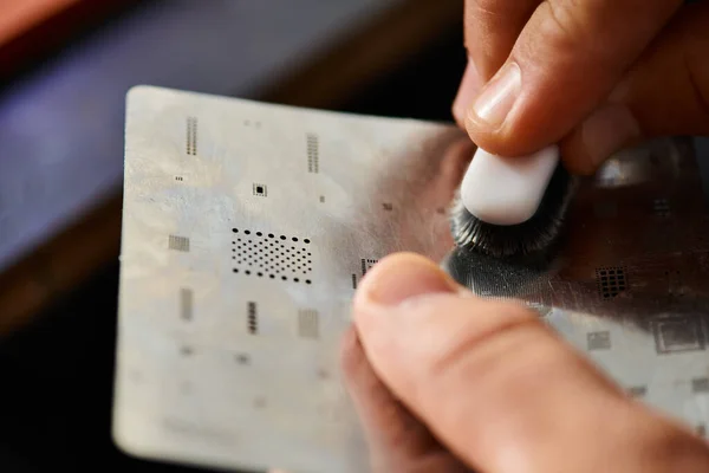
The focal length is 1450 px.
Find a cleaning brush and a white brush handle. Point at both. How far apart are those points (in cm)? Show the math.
Cleaning brush: at (512, 203), depth: about 25.7 cm
White brush handle: at (507, 186), depth: about 25.7 cm
Difference across the image: about 0.3 cm
Depth difference = 25.7 - 25.7 = 0.0 cm
Distance = sqrt(difference across the image^2 + depth difference^2) = sqrt(0.3^2 + 0.0^2) = 0.3 cm
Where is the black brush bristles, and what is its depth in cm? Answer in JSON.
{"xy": [516, 233], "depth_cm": 26.2}
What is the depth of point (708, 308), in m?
0.252
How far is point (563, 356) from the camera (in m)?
0.219
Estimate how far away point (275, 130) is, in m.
0.271
